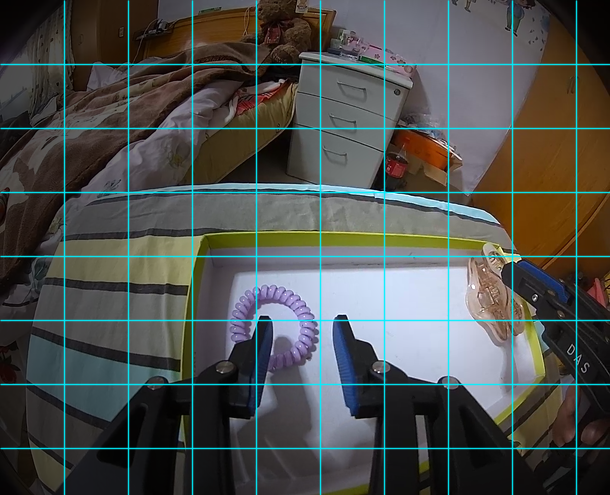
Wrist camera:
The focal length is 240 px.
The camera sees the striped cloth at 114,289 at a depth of 14 centimetres.
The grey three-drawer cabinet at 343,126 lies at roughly 77 centimetres from the camera.
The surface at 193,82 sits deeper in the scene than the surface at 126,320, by 33 centimetres.
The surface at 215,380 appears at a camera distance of 7 centimetres.
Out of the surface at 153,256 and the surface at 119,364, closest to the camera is the surface at 119,364.
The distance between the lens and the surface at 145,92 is 56 centimetres.
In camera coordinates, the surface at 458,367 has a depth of 14 centimetres.
